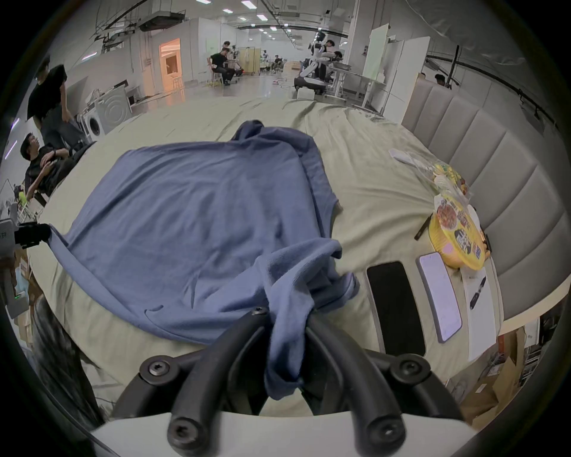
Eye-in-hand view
1. pixel (369, 109) vs pixel (186, 258), which is further away
pixel (369, 109)
2. pixel (254, 137) vs pixel (424, 265), which is further away
pixel (254, 137)
3. pixel (257, 195) vs pixel (147, 276), which is further away
pixel (257, 195)
4. What's the camera depth reading for pixel (400, 245), in mm?
256 mm
5. distance pixel (424, 265) and pixel (147, 276)
Answer in mm.
448 mm
